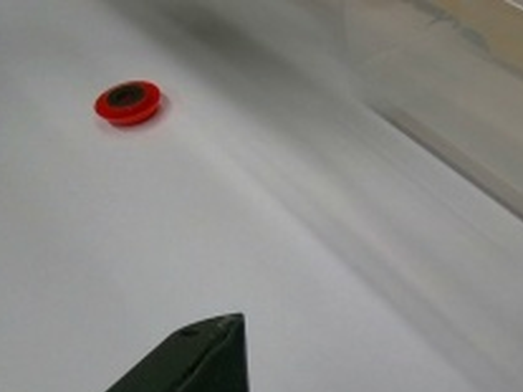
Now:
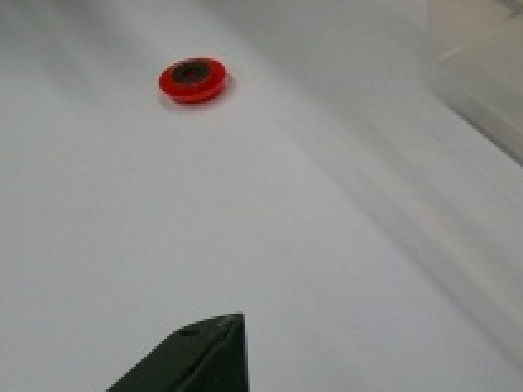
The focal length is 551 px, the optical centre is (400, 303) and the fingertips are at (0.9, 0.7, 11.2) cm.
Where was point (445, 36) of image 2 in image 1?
[369, 44]
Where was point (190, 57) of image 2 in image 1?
[125, 81]
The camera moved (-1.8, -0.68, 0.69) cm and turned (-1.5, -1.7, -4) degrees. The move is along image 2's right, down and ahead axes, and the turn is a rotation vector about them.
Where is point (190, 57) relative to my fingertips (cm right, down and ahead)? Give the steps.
Match in image 1: (125, 81)
Lens distortion: small
Without the rotation = (125, 81) rotated by (1.5, 1.7, 4) degrees = (159, 49)
Disparity in x = 159 - 190 = -31 px
Pixels from centre = 159 - 400 = -241 px
Depth = (focal length * move right - pixels from centre * move ahead) / disparity = (551 * (-1.8) - (-241) * 0.69) / (-31) = (-991.8 - (-166.29)) / (-31) = -825.51 / (-31) = 26.6 cm
Right of the camera = (x - centre x) * depth / focal length = (190 - 400) * 26.6 / 551 = -10.1 cm
Down from the camera = (y - centre y) * depth / focal length = (57 - 303) * 26.6 / 551 = -11.9 cm
Offset = (right, down, depth) - fingertips = (-10.1, -11.9, 26.6) - (0.9, 0.7, 11.2) = (-11.0, -12.6, 15.4) cm
Would the fingertips close on that exact spot? no
